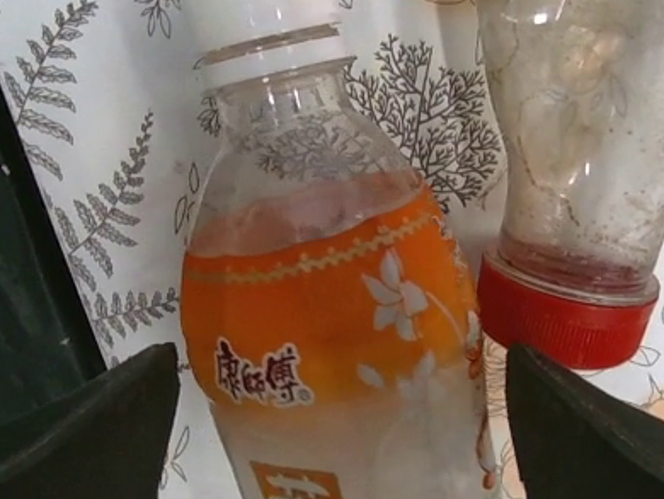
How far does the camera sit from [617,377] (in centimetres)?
18.7

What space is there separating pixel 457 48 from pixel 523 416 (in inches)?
3.50

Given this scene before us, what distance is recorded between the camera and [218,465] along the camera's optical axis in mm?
194

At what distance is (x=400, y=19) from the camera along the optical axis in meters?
0.162

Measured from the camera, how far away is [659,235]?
143 millimetres

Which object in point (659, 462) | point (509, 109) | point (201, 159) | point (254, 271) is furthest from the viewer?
point (201, 159)

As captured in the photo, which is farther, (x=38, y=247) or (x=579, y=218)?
(x=38, y=247)

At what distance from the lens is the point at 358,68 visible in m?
0.165

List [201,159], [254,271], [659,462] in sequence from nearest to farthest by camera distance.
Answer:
[659,462] → [254,271] → [201,159]

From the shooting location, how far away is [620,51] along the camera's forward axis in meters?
0.128

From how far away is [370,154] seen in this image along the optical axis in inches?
4.60

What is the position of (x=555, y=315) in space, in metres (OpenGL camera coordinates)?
(0.048, -0.014, -0.143)

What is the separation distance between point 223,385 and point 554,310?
0.237 feet

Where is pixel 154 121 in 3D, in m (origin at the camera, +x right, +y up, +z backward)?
(-0.044, 0.032, -0.169)

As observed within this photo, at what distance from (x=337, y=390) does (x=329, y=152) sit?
40mm

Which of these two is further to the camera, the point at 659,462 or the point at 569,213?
the point at 569,213

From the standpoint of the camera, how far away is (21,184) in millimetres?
175

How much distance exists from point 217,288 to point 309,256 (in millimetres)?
18

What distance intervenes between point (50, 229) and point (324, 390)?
104 millimetres

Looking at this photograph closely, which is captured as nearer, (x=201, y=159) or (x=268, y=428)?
(x=268, y=428)

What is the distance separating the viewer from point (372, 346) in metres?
0.108

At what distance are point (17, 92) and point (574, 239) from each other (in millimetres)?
137

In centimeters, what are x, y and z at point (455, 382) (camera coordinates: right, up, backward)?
(2.1, -2.3, -11.5)
